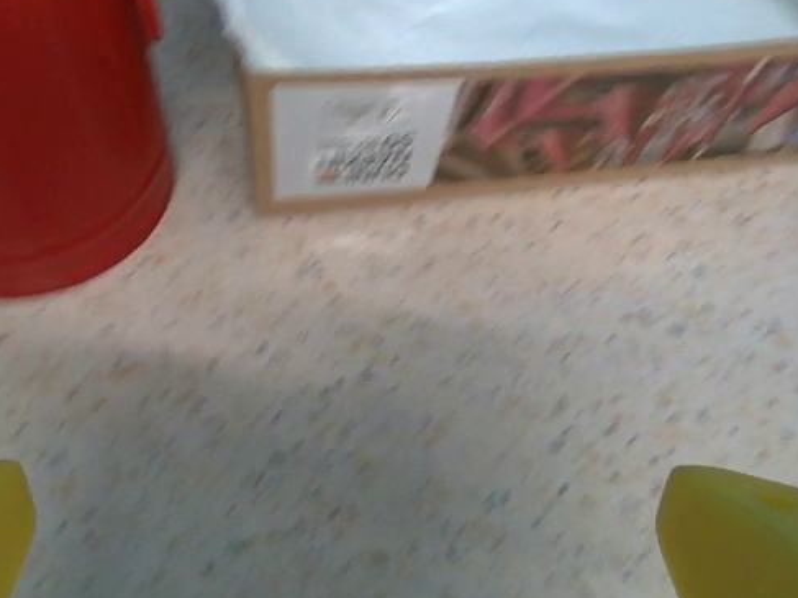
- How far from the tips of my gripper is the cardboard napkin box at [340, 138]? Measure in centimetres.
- It's 11.2 cm.
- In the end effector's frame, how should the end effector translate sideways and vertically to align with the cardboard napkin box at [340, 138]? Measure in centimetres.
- Go 0.2 cm left and 2.3 cm up.
